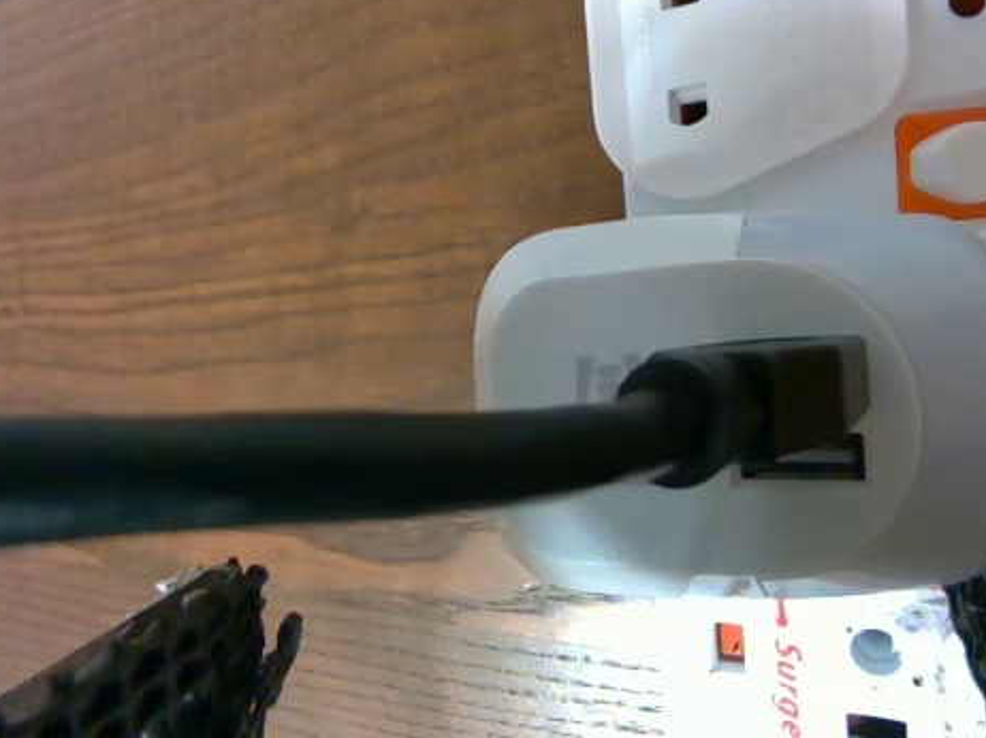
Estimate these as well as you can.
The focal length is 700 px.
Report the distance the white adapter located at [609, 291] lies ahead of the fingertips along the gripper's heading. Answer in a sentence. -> In the pointing direction, the distance still to close between the jaws and the white adapter located at [609, 291] is 0.007 meters.
